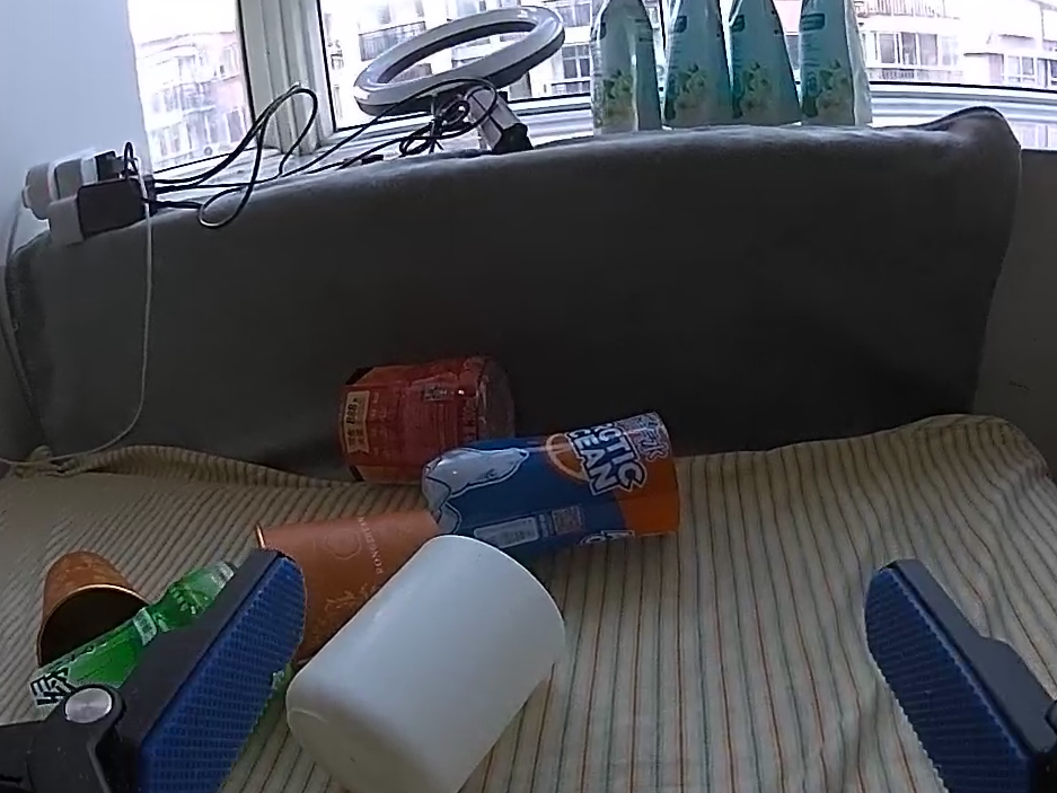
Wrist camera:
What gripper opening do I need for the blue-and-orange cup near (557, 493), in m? A gripper closing on the blue-and-orange cup near (557, 493) needs an opening of about 0.055 m.
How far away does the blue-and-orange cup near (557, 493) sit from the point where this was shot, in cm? The blue-and-orange cup near (557, 493) appears at a camera distance of 33.5 cm.
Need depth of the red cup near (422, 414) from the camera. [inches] The estimated depth of the red cup near (422, 414) from the camera is 16.2 in.
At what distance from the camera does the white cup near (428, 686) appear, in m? The camera is separated from the white cup near (428, 686) by 0.212 m.
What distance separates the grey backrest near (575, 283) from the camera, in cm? The depth of the grey backrest near (575, 283) is 45.0 cm.
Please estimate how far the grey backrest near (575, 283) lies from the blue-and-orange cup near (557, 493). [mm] Between the grey backrest near (575, 283) and the blue-and-orange cup near (557, 493), the distance is 163 mm.
